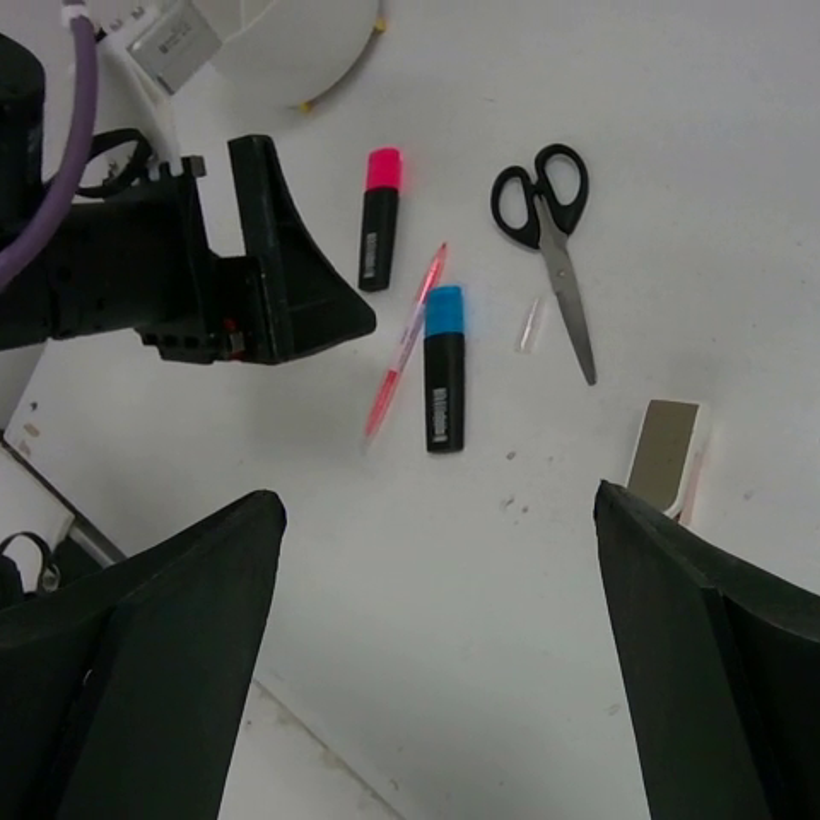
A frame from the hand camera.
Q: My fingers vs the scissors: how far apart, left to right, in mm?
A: 61 mm to the right
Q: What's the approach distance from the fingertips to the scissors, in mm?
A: ~274 mm
